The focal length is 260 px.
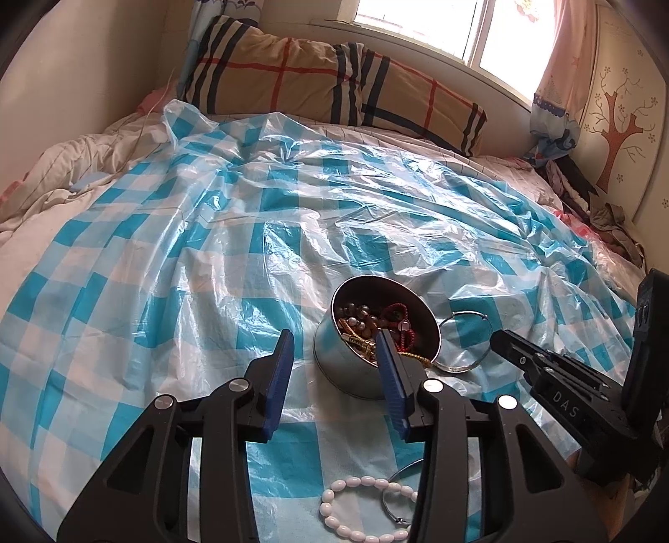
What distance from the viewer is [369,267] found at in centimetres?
29.7

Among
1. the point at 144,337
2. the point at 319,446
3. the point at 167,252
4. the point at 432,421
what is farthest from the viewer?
the point at 167,252

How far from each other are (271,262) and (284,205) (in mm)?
129

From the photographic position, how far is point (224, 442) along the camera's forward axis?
5.4 cm

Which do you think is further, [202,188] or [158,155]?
[158,155]

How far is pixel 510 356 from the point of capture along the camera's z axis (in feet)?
0.497

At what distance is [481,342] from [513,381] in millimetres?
60

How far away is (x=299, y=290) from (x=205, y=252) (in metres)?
0.108

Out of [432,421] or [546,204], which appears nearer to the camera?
[432,421]

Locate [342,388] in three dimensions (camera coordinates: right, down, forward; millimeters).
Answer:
(8, 91, 187)

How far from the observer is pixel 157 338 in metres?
0.173

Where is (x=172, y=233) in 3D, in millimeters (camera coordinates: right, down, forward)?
(-187, -46, 259)

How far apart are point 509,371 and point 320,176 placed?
0.443 m

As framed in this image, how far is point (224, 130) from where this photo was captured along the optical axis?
57.8 cm

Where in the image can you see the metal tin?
(356, 355)

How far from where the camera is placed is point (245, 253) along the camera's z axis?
10.11 inches

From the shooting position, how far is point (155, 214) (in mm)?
266

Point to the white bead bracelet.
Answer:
[364,510]

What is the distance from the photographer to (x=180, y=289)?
20.6 cm

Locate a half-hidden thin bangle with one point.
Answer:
(395, 497)
